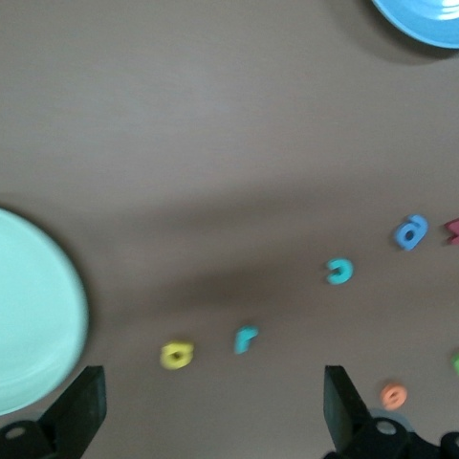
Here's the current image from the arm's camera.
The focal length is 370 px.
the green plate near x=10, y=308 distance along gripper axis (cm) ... 16
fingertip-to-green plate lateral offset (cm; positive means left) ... 20
